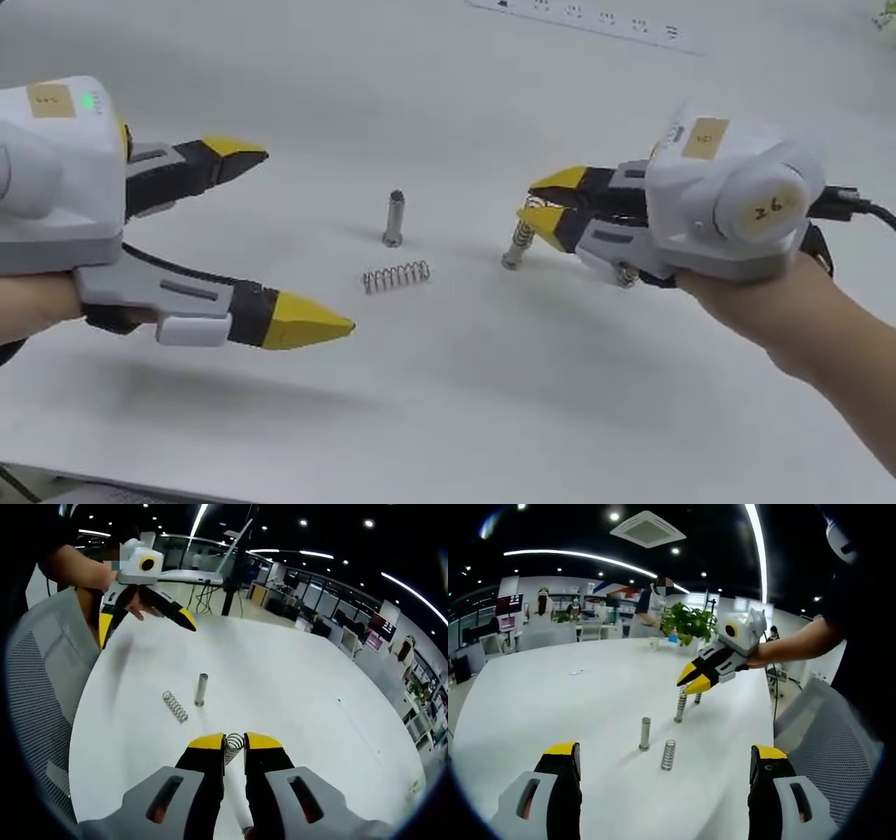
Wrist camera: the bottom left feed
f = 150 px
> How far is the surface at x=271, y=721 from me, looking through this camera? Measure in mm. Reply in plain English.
Seen from the camera, the surface at x=271, y=721 lies at a depth of 231 mm.
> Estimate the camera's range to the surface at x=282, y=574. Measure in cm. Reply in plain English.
Seen from the camera, the surface at x=282, y=574 lies at a depth of 491.6 cm.
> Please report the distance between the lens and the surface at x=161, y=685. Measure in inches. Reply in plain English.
The camera is separated from the surface at x=161, y=685 by 9.0 in.
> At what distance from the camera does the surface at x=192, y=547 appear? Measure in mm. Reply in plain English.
The surface at x=192, y=547 has a depth from the camera of 3600 mm.
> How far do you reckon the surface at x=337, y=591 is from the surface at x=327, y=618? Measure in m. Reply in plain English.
The surface at x=327, y=618 lies at a distance from the surface at x=337, y=591 of about 1.270 m.
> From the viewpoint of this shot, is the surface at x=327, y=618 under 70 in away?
No
